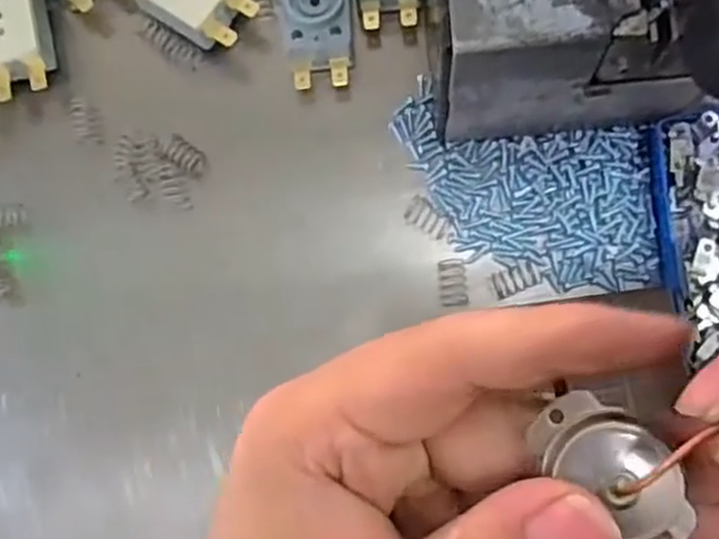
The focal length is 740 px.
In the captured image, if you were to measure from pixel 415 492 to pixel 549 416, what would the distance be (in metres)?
0.038

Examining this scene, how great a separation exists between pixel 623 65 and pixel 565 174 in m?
0.060

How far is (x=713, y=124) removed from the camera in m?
0.271

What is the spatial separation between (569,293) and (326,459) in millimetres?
155

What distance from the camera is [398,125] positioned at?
29.3 cm

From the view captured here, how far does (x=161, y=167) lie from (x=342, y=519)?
187 mm

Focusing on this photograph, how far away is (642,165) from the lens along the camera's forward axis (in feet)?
0.910

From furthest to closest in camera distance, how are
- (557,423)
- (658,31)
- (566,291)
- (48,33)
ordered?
(48,33), (566,291), (658,31), (557,423)

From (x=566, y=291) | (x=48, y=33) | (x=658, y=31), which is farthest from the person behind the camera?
(x=48, y=33)

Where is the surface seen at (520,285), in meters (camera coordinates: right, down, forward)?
(0.059, 0.006, 0.275)

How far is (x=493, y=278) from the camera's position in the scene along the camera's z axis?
27.6 cm

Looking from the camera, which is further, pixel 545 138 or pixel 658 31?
pixel 545 138

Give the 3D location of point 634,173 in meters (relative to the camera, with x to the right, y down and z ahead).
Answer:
(0.102, -0.035, 0.278)

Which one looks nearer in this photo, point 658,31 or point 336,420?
point 336,420

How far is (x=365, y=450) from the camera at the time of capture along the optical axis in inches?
5.84

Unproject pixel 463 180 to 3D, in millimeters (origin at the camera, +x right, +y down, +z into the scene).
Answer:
(39, -34, 285)

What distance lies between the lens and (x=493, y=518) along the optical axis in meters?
0.137

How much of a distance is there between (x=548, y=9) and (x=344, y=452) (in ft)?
0.461

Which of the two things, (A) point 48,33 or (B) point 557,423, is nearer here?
(B) point 557,423

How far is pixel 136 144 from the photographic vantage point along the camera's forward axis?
0.979 ft

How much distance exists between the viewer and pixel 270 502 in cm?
14.9

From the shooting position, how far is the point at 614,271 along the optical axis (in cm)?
27.4

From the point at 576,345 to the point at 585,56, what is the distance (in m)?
0.116
